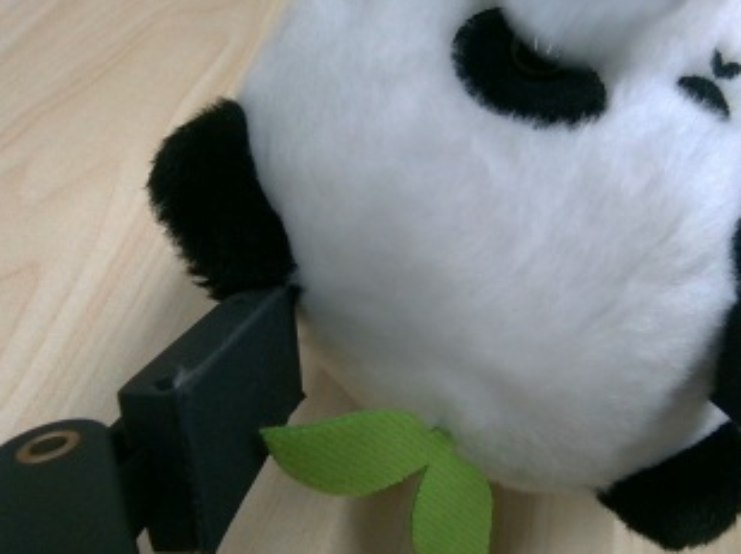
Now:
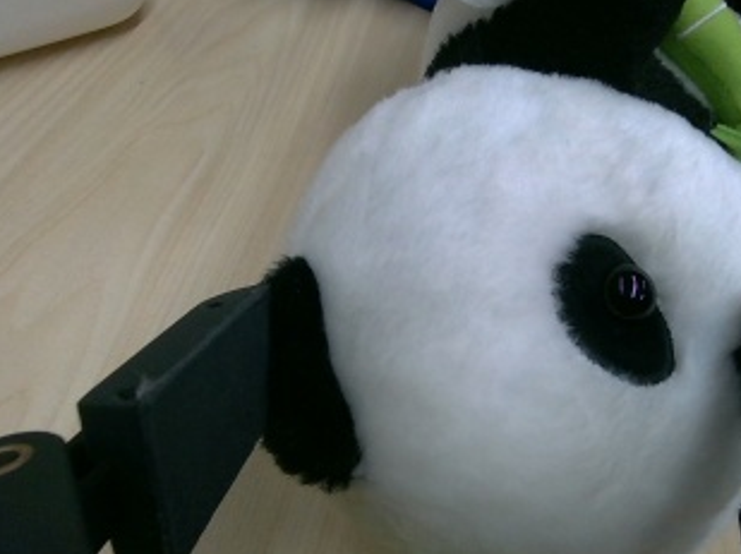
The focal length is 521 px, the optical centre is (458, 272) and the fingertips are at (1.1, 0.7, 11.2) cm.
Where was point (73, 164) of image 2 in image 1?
[87, 39]
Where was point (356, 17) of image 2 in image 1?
out of view
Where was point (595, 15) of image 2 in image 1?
out of view
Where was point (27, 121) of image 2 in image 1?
out of view
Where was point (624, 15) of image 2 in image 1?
out of view
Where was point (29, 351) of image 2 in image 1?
[40, 225]
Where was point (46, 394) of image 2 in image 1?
[59, 270]
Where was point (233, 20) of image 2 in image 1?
out of view
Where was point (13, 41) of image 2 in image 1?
out of view
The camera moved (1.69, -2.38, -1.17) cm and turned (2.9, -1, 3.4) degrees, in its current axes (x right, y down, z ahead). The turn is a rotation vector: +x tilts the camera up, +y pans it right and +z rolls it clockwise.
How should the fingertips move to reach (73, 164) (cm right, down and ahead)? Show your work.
Match in image 1: (87, 39)
Lens distortion: small
Without the rotation = (87, 39) rotated by (-2.9, 1, -3.4) degrees = (96, 94)
Parallax in y = 94 - 164 = -70 px
Pixels from centre = 94 - 272 = -178 px
Depth = (focal length * move down - pixels from centre * move ahead) / parallax = (521 * (-2.38) - (-178) * (-1.17)) / (-70) = (-1239.98 - 208.26) / (-70) = -1448.24 / (-70) = 20.7 cm
Right of the camera ~ -15.5 cm
Down from the camera ~ -4.4 cm
From the fingertips = (right, down, depth) - fingertips = (-15.5, -4.4, 20.7) - (1.1, 0.7, 11.2) = (-16.6, -5.1, 9.5) cm
Would the fingertips close on that exact spot? no
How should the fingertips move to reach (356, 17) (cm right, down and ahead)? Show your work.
Match in image 1: out of view, so can't triangulate
Depth ~ 29.9 cm
Right of the camera = (x - centre x) * depth / focal length = (356 - 458) * 29.9 / 521 = -5.9 cm
Down from the camera = (y - centre y) * depth / focal length = (17 - 272) * 29.9 / 521 = -14.6 cm
From the fingertips = (right, down, depth) - fingertips = (-5.9, -14.6, 29.9) - (1.1, 0.7, 11.2) = (-7.0, -15.3, 18.7) cm
Would the fingertips close on that exact spot? no
